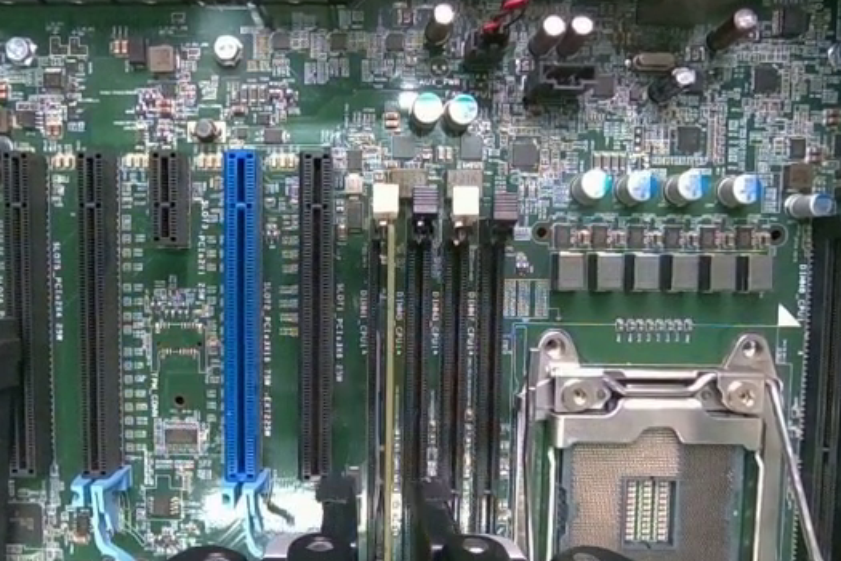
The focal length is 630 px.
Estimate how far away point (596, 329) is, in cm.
18.0
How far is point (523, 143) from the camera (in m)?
0.176
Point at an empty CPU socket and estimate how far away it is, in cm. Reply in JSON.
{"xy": [655, 499], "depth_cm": 18.0}
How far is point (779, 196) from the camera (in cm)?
17.7
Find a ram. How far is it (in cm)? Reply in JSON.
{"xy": [390, 435], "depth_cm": 17.8}
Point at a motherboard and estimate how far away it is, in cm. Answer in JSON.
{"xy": [189, 355], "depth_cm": 18.2}
